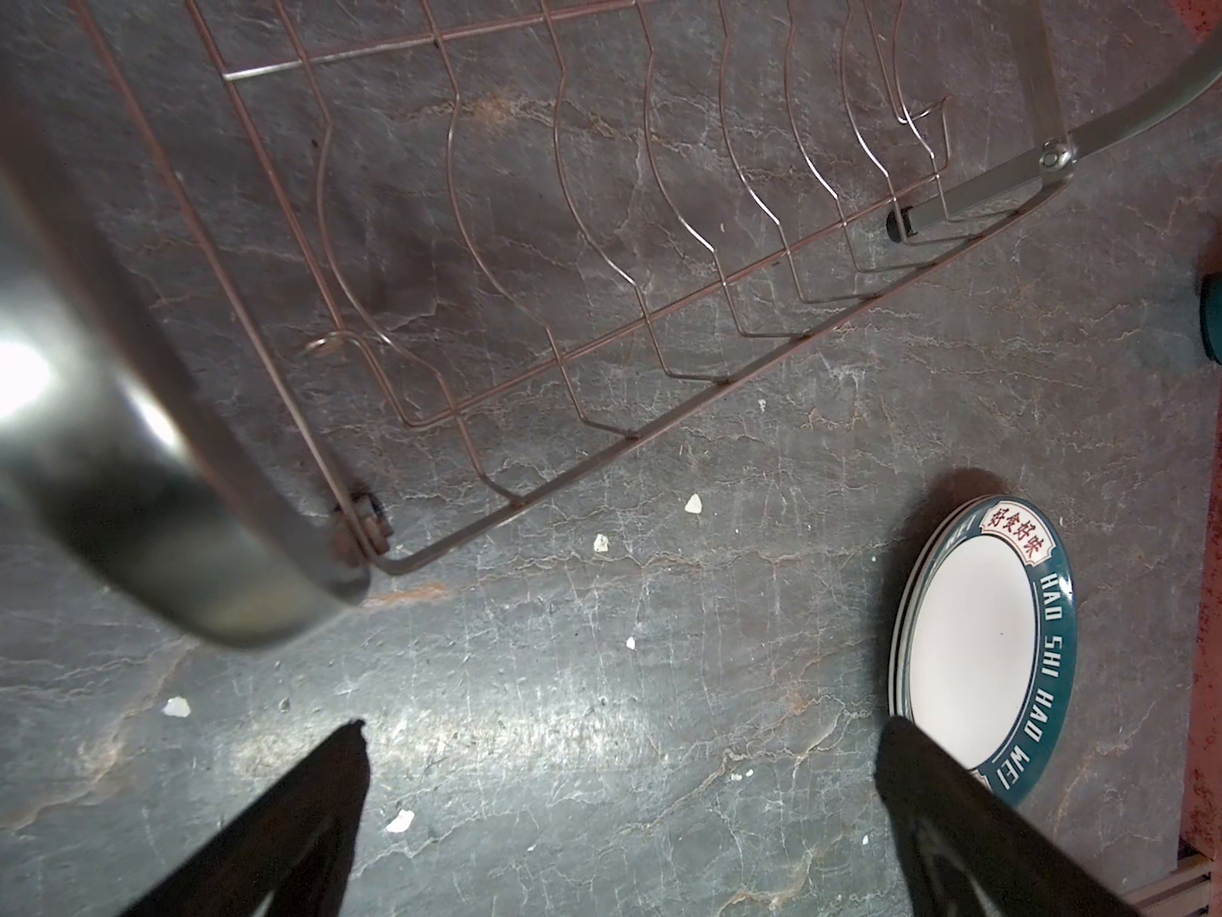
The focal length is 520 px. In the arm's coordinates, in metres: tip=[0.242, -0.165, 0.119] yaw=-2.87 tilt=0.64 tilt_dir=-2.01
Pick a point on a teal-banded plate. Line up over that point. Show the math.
Teal-banded plate: pixel (982, 666)
Going straight down, the gripper lands at: (485, 602)
Gap right in the picture ≈ 0.306 m
Gap up in the picture ≈ -0.072 m
Picture right, in the arm's axes = (cos(yaw), sin(yaw)) = (cos(-2.87), sin(-2.87)) = (-0.963, -0.268)
Picture up, in the arm's axes = (-sin(yaw), cos(yaw)) = (0.268, -0.963)
Move = gap right × picture right + gap up × picture up = 0.306 × (-0.963, -0.268) + (-0.072) × (0.268, -0.963) = (-0.314, -0.013) m
Target = tip + move = (0.242, -0.165) + (-0.314, -0.013) = (-0.072, -0.178) m
Length of the move = √((-0.314)² + (-0.013)²) = 0.314 m
Lined up already (within 0.02 m)? 0.314 ≥ 0.02, so no
